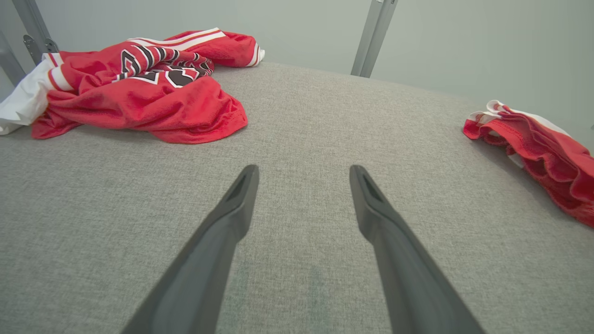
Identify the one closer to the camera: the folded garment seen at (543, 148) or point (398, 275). That's point (398, 275).
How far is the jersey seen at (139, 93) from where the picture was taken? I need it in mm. Maybe 192 millimeters.
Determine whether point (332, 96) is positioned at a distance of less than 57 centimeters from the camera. Yes.
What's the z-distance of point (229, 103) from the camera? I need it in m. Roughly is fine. Depth: 0.24 meters.
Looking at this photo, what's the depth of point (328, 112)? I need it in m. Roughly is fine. The depth is 0.29 meters.
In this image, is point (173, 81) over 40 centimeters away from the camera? No.
